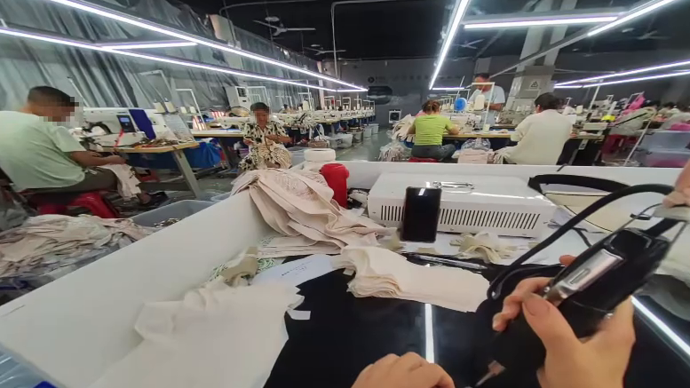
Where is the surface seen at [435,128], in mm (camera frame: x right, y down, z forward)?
(921, -859, 2918)

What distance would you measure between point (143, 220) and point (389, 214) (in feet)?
5.412

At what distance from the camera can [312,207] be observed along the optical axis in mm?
598

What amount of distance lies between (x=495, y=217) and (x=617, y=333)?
1.525 ft

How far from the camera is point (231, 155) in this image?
161.17 inches

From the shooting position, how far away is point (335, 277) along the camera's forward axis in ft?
1.442

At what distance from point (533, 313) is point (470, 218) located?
1.544 feet

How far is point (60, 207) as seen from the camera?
7.434 ft

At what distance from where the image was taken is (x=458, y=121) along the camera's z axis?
3.133m

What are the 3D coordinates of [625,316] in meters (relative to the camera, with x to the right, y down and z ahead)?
(0.194, 0.111, 0.161)

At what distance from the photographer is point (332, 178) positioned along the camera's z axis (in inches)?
28.36

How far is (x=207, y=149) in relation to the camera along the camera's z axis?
273.5 cm

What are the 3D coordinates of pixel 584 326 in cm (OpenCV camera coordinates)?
(16.8, 12.1, 16.4)

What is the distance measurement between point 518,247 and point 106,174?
8.587ft

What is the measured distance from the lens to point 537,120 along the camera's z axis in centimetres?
247.1

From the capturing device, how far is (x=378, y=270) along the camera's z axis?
0.377 meters
